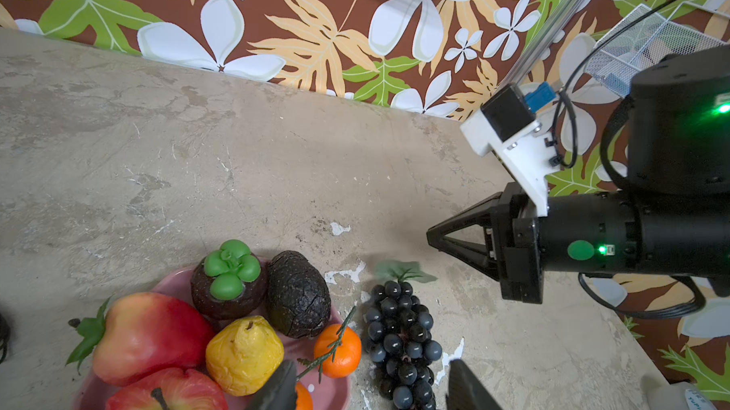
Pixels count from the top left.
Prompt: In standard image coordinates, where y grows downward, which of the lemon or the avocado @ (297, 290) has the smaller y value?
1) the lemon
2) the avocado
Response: 2

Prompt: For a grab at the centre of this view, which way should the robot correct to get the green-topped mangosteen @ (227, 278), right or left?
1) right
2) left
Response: 2

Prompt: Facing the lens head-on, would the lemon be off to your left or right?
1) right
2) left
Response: 1

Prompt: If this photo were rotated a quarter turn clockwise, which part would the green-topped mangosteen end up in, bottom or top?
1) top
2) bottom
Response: 1

